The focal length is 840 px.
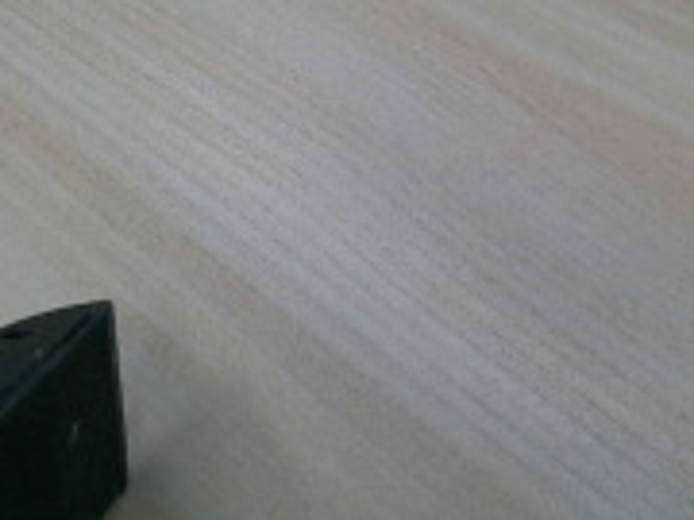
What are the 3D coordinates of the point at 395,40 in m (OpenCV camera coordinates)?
(0.008, -0.034, 0.130)

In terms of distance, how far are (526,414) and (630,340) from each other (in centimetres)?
1.7

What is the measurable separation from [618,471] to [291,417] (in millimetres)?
39

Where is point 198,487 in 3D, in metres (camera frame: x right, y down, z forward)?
(-0.017, 0.027, 0.099)

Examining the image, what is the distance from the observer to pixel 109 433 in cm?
8.6

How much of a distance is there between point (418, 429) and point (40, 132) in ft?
0.232

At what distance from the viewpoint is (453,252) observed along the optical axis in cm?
11.1

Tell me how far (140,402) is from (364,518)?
0.102 feet

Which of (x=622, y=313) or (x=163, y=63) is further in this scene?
(x=163, y=63)

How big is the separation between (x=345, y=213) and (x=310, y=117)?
0.018 meters

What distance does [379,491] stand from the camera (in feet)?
0.318

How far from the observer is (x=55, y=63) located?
13.3 cm

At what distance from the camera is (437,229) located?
11.3 cm

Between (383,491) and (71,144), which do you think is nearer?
(383,491)

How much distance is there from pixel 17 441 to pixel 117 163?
64 millimetres

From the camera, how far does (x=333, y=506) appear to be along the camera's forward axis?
9.6cm

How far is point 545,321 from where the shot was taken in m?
0.105

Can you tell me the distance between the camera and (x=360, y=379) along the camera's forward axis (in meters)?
0.104

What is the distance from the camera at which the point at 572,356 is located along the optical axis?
0.337ft

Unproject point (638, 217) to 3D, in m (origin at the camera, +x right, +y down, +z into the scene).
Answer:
(0.040, -0.006, 0.112)

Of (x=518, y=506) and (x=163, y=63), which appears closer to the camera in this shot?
(x=518, y=506)
